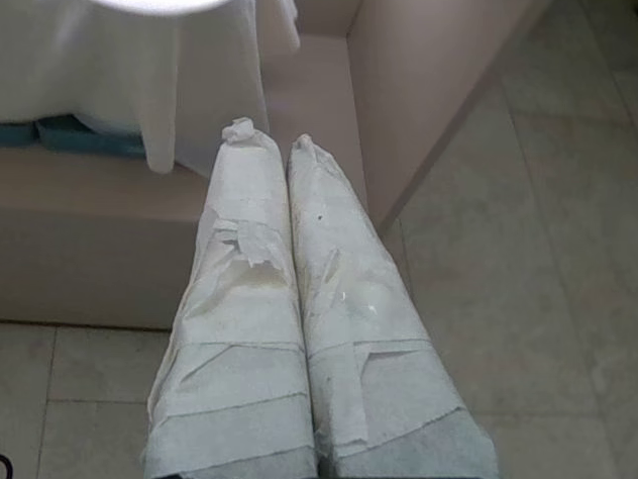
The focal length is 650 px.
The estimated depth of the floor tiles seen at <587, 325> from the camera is 1416 millimeters.
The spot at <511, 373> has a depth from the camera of 1312 millimeters.
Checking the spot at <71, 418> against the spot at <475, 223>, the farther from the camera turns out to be the spot at <475, 223>.
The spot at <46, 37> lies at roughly 627 millimeters from the camera.
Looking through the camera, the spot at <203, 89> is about 697 millimeters away.
